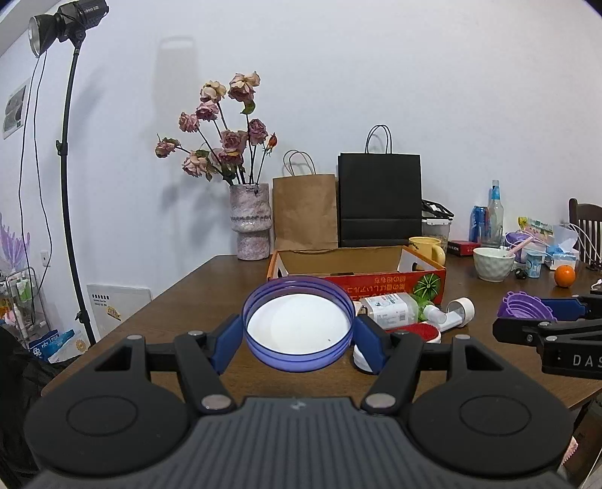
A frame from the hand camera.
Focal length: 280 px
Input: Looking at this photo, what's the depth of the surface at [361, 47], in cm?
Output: 78.9 cm
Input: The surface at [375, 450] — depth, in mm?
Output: 42 mm
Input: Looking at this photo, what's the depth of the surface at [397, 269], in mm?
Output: 688 mm
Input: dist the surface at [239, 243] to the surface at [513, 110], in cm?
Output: 117.6 cm
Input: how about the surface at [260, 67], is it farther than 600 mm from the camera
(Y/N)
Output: Y
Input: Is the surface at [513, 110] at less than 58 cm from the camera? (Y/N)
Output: N
